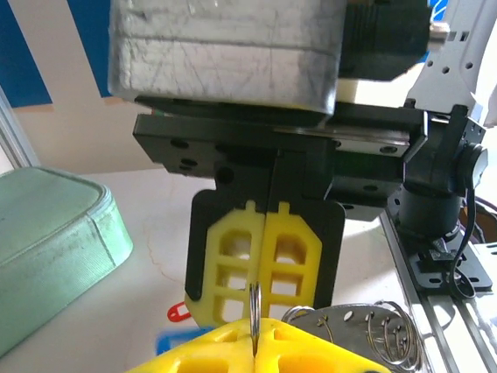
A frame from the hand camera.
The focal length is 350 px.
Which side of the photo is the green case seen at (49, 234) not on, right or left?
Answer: Right
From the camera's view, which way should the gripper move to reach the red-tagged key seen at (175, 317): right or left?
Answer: Left
